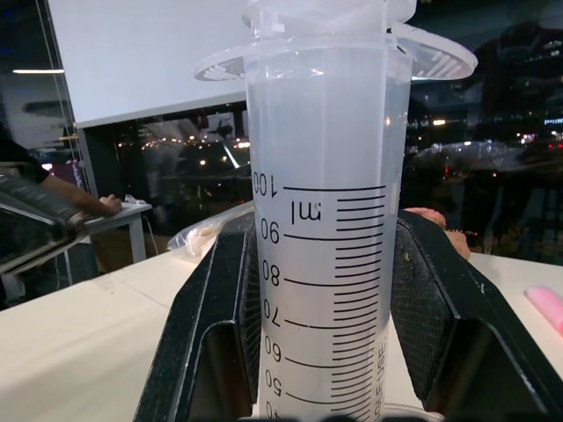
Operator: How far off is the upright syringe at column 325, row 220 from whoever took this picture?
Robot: 7 cm
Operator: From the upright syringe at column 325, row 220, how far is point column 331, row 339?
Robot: 3 cm
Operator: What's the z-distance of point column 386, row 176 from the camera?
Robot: 7 cm
